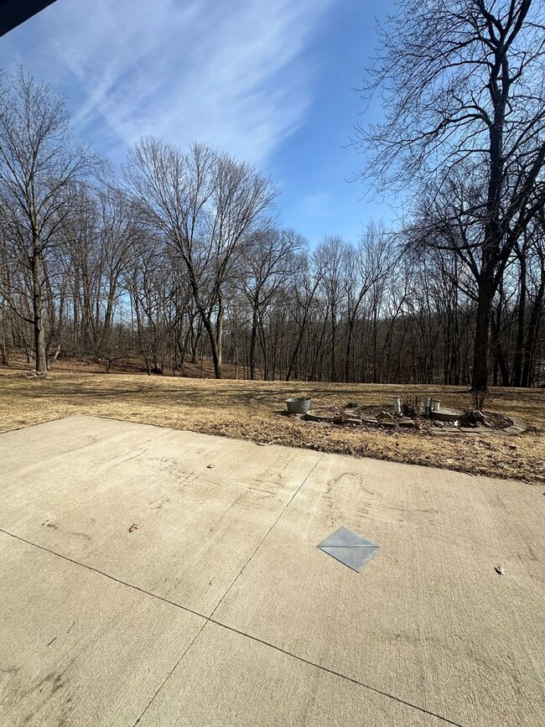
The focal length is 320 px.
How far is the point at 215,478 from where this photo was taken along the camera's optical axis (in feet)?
9.67

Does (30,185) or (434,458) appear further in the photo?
(30,185)

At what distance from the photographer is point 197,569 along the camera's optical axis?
1.81 metres

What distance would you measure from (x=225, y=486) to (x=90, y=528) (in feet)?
3.38

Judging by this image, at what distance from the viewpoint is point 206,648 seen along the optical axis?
1353 mm

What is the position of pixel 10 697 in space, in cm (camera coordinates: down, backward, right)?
(123, -116, -96)

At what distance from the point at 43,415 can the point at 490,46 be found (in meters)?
11.9

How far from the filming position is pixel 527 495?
2639mm

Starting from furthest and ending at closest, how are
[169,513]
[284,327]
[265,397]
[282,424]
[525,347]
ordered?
[284,327] → [525,347] → [265,397] → [282,424] → [169,513]

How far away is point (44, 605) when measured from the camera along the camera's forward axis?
1.56m

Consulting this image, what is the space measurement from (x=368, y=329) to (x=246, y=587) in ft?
95.0

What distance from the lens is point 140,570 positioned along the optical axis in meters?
1.80

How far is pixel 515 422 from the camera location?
5.05m

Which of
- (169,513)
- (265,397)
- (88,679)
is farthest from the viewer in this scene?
(265,397)

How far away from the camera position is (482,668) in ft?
4.17

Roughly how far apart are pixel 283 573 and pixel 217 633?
47cm

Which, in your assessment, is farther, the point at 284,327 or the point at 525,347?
the point at 284,327

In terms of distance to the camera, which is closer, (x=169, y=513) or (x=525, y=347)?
(x=169, y=513)

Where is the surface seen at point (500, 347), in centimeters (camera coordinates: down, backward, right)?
(-84, -1659, 1202)

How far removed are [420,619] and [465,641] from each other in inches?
7.2

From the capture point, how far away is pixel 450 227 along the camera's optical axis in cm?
591

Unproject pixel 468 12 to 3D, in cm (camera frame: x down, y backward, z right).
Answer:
(-723, -649, 403)

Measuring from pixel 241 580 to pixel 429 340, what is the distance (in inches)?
1081
